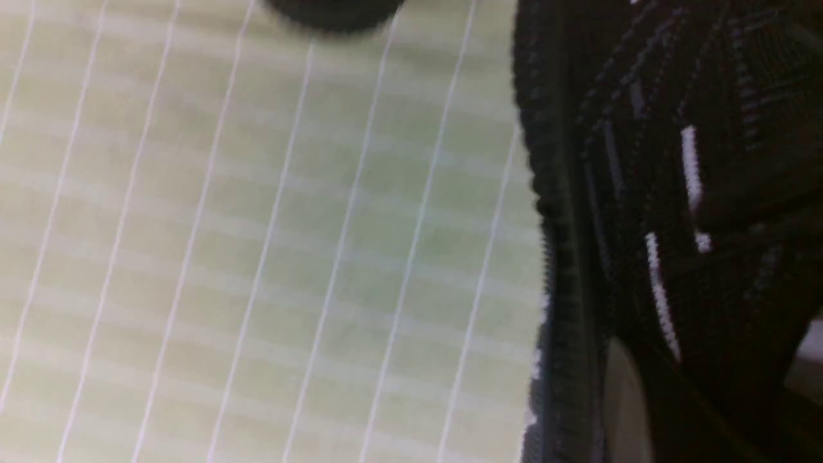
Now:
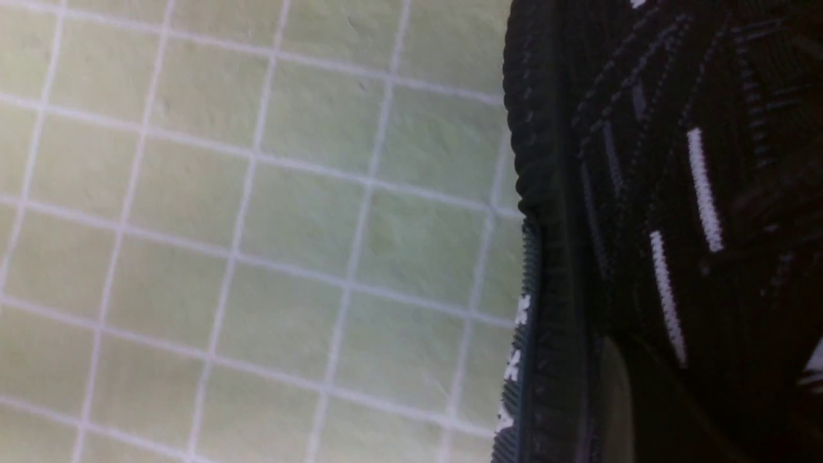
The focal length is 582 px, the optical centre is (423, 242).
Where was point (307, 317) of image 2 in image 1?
out of view
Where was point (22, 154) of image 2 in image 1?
out of view
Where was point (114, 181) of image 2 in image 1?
out of view
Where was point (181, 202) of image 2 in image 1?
out of view
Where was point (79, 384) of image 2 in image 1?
out of view
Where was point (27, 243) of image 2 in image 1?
out of view
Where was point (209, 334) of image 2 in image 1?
out of view
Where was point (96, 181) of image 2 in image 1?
out of view
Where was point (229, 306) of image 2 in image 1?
out of view
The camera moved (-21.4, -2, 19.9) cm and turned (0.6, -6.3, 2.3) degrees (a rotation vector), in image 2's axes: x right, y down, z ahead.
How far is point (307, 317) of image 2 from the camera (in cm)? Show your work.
Same point in image 1: out of view, so can't triangulate
Depth ≈ 24.1 cm
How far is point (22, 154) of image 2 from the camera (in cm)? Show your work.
Same point in image 1: out of view, so can't triangulate
Depth ≈ 27.1 cm
